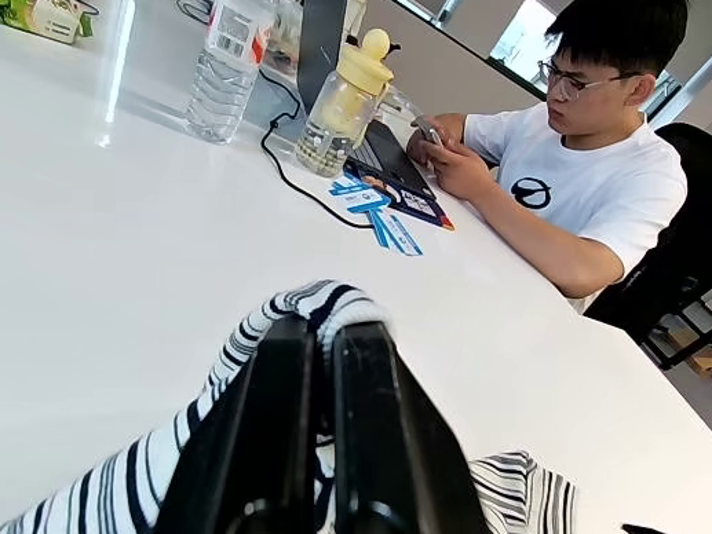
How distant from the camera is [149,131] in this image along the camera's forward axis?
46.1cm

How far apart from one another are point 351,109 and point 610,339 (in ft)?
1.87

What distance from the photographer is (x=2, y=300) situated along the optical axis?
0.788ft

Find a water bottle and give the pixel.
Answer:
(229, 44)

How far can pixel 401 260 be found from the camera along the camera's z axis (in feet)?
1.76

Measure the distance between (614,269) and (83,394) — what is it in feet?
2.67

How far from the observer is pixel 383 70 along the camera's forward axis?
22.17 inches

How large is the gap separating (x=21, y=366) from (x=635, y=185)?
94.1cm

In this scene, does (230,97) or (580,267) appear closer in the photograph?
(230,97)

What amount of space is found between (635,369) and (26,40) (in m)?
0.94

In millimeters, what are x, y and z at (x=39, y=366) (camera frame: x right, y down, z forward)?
(-177, 56, 223)

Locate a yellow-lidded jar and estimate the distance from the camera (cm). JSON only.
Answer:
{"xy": [339, 105], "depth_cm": 57.1}

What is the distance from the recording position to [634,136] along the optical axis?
34.02 inches

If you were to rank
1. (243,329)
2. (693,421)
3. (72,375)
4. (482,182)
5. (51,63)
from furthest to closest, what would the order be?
(482,182)
(693,421)
(51,63)
(72,375)
(243,329)

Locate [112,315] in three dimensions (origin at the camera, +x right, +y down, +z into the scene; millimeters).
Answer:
(-162, 33, 270)

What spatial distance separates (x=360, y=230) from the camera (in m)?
0.54

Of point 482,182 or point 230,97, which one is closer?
point 230,97

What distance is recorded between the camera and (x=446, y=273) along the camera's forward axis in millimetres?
578

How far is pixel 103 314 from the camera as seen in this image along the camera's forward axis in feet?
0.88
